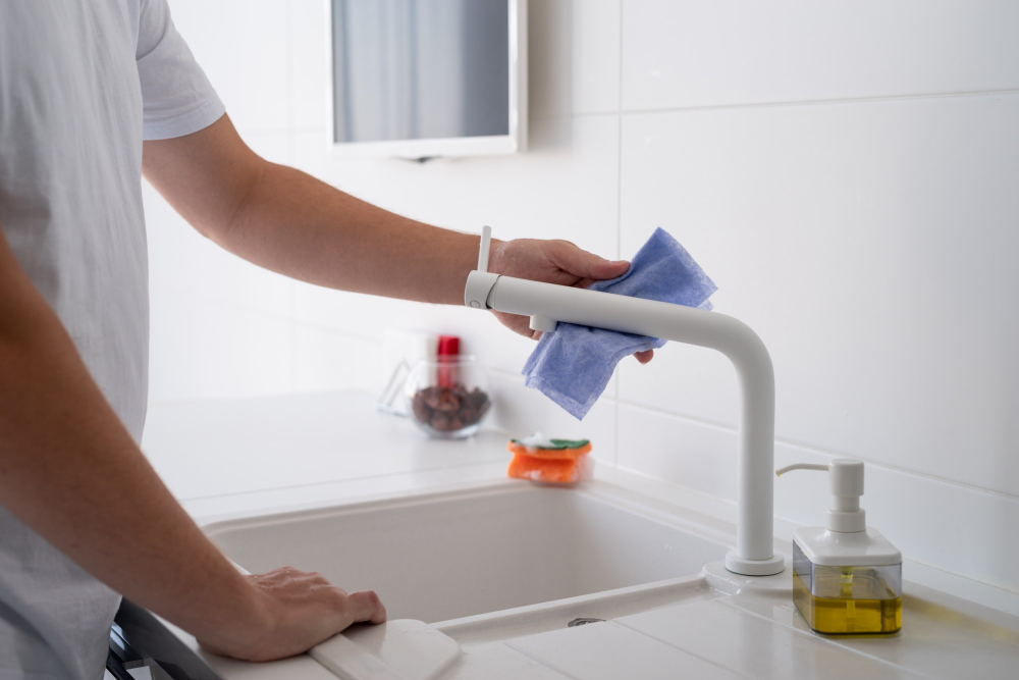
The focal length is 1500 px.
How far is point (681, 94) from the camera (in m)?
1.70
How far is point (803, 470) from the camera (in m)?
1.58
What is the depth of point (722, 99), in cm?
163.9
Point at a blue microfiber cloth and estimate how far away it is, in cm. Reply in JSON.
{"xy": [600, 348], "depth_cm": 133.1}
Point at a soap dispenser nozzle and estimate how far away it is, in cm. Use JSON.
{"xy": [841, 492], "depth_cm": 127.5}
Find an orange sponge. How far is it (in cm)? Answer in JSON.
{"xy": [551, 461], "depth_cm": 176.1}
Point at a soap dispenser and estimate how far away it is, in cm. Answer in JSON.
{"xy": [845, 562], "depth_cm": 124.4}
